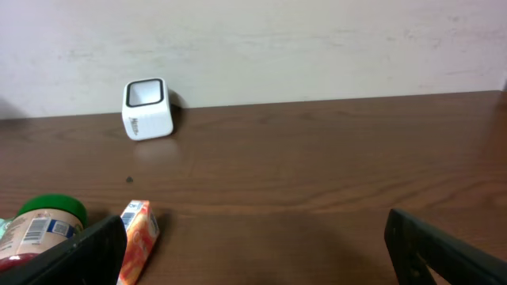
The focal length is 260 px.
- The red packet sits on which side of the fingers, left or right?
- left
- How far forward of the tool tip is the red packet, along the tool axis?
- roughly 12.5 cm
